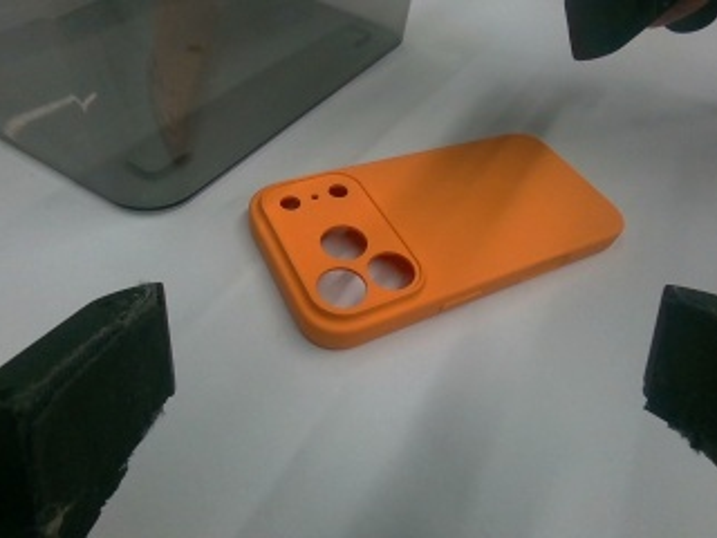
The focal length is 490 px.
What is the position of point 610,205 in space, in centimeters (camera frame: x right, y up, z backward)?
(11.6, 2.9, -22.1)

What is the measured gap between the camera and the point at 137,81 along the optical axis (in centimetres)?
24.9

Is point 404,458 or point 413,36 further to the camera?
point 413,36

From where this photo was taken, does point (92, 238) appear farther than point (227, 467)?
Yes

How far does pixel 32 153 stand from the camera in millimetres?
206

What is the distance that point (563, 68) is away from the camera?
12.90 inches

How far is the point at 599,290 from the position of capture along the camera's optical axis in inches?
7.97

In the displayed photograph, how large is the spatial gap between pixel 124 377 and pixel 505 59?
32.4cm

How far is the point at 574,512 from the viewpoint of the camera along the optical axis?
0.144 m

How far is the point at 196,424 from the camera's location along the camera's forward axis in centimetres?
14.5

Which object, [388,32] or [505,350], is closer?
[505,350]

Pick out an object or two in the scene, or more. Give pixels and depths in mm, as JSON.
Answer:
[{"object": "case", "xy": [440, 236], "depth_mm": 192}]

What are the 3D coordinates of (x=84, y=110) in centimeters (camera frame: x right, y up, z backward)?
(-12.8, 7.4, -22.8)

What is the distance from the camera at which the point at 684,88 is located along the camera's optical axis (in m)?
0.335

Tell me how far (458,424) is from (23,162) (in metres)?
0.202

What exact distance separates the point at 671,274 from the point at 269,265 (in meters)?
0.177

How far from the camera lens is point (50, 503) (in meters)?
0.062

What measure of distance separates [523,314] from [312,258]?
8.5cm
